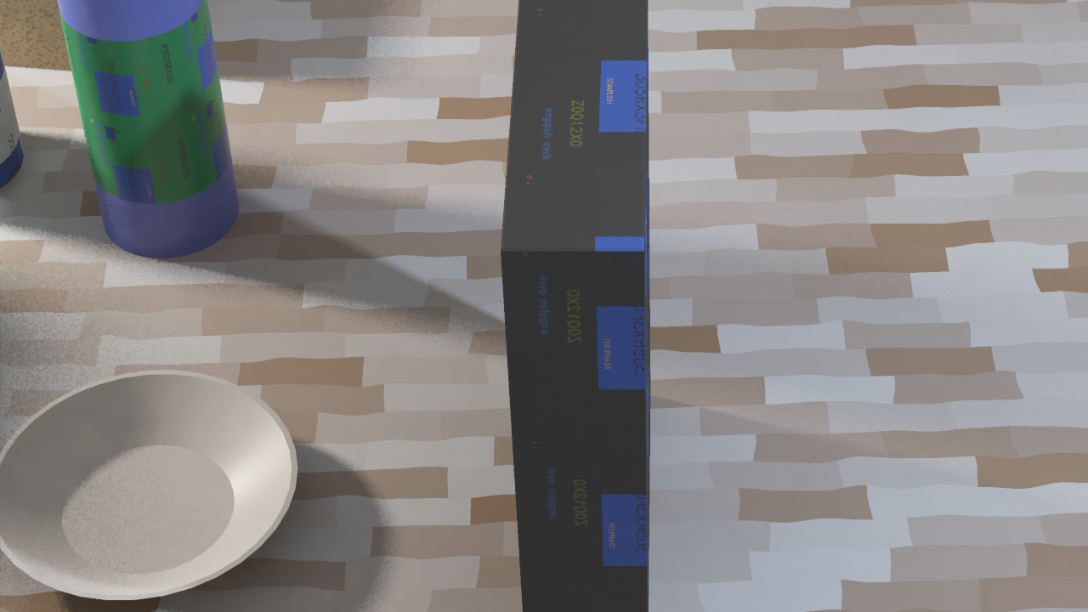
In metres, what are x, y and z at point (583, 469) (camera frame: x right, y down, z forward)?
(0.017, 0.069, 1.070)

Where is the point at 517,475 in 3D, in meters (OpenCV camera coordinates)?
(-0.011, 0.072, 1.075)

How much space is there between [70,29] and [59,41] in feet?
0.675

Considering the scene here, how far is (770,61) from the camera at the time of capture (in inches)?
59.27

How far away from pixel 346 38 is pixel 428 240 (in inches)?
7.55

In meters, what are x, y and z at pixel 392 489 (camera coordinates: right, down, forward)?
(-0.076, 0.091, 1.269)

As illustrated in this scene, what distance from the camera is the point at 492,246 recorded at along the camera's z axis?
4.581 feet

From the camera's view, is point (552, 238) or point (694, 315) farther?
point (694, 315)

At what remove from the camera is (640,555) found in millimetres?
1107

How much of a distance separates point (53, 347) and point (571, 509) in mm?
383

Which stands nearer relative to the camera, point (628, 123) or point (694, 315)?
point (628, 123)

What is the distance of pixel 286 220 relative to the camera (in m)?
1.417

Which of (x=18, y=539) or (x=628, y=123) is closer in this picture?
(x=628, y=123)

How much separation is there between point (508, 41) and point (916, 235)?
0.289 meters

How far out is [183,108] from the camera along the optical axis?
4.379ft

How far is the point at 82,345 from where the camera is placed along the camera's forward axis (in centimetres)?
135.1

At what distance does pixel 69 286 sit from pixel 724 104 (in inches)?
15.34

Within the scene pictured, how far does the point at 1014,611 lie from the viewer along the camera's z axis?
47.21 inches

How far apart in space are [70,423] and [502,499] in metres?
0.222

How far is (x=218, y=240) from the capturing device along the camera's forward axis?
1407 millimetres

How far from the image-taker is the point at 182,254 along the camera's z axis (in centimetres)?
139.8

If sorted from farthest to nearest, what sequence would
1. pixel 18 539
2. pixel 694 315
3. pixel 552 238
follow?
pixel 694 315, pixel 18 539, pixel 552 238

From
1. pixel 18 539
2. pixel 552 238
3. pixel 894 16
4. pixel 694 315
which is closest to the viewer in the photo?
pixel 552 238
